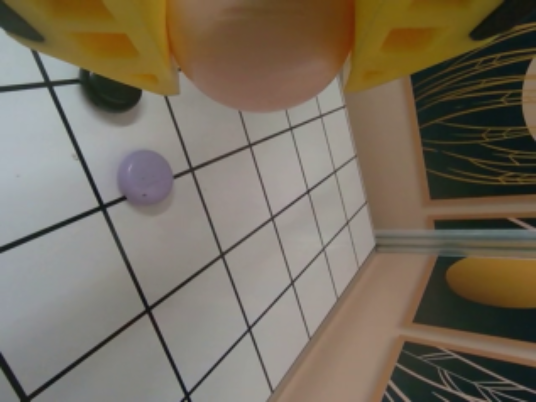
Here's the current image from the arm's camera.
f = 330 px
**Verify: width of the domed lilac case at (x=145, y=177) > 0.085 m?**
nope

